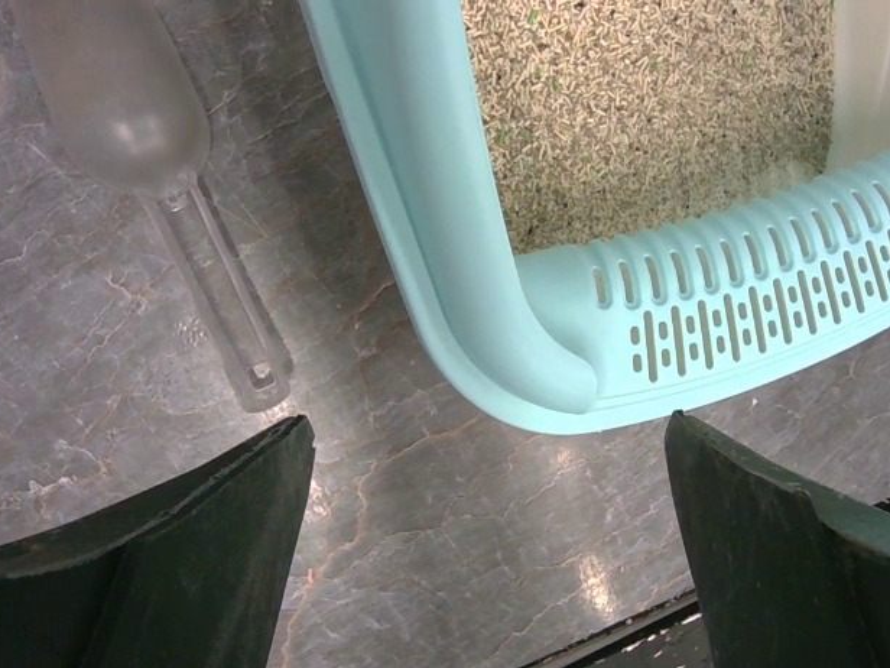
(1) Project the fingertip-to-litter seen at (640, 103) vector onto the approach axis: how long is it? Round it.
Solution: about 25cm
(2) Follow the gripper's pointing line: does it get within 4.3cm of the litter seen at (640, 103)? Yes or no?
Solution: no
